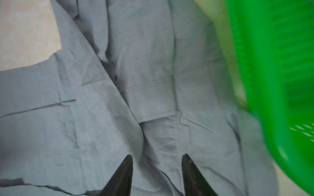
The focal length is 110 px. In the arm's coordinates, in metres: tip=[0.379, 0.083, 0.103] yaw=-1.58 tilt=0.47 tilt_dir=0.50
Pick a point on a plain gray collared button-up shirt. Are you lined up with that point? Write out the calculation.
Plain gray collared button-up shirt: pixel (119, 118)
Where the gripper would land: (168, 127)
Error right in the image ≈ -0.073 m
Error up in the image ≈ 0.016 m
Image right, in the arm's axes = (cos(yaw), sin(yaw)) = (cos(-1.58), sin(-1.58)) = (-0.009, -1.000)
Image up, in the arm's axes = (-sin(yaw), cos(yaw)) = (1.000, -0.009)
Move = error right * image right + error up * image up = -0.073 * (-0.009, -1.000) + 0.016 * (1.000, -0.009) = (0.017, 0.073) m
Goal = tip + move = (0.379, 0.083) + (0.017, 0.073) = (0.396, 0.156) m
Length of the move = sqrt(0.017^2 + 0.073^2) = 0.075 m
Lined up (within 0.02 m)? 0.075 >= 0.02, so no
